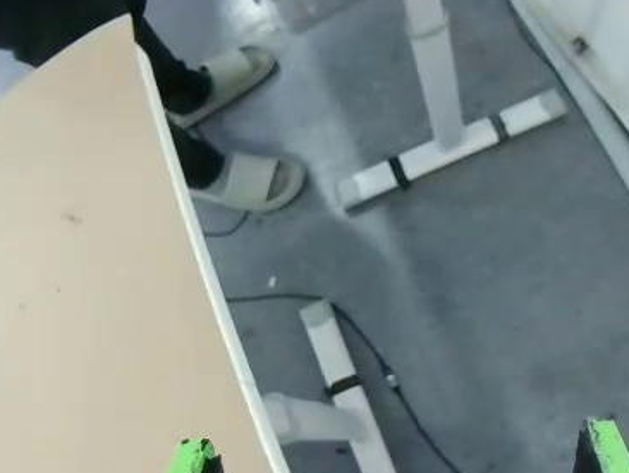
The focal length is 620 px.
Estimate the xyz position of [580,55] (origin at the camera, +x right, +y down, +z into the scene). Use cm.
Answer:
(49.5, -35.2, 107.0)

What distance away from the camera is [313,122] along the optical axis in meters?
1.33

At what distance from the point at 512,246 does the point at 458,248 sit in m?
0.10

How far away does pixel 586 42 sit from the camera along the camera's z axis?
101.3 centimetres

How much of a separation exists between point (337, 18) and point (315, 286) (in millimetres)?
659

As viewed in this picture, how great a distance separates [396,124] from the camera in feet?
4.14

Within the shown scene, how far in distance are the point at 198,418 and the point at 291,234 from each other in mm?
916

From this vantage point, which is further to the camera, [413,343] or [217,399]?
[413,343]

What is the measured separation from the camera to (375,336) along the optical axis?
1103 millimetres

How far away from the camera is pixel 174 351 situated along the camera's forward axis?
33.7 cm

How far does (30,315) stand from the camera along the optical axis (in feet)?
1.22

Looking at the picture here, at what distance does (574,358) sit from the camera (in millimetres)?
976

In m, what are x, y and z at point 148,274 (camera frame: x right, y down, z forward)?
(-0.098, 0.021, 0.355)

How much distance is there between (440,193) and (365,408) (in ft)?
1.39

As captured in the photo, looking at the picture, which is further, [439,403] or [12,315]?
[439,403]

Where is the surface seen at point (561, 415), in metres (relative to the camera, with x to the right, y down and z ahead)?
(0.412, 0.300, 0.954)

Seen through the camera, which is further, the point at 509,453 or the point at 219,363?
the point at 509,453

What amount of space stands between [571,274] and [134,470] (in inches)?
35.33

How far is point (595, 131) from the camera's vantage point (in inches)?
41.93

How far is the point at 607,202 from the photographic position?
1.04m

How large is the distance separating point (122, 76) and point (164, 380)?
0.21m
